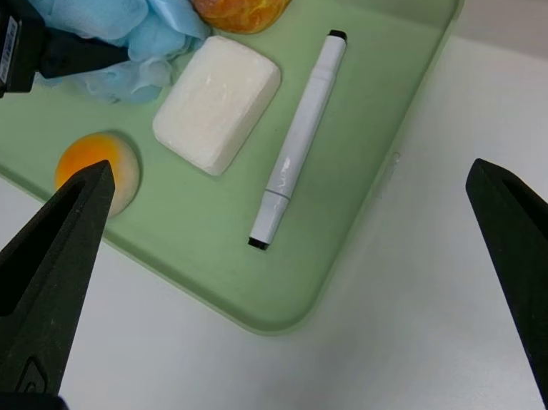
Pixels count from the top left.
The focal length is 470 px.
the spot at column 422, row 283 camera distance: 11 in
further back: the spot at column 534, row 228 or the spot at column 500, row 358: the spot at column 500, row 358
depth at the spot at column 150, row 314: 13 in
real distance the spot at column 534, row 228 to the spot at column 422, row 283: 8 in
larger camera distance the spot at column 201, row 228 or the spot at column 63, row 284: the spot at column 201, row 228
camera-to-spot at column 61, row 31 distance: 11 in
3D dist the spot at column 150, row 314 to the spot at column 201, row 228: 3 in
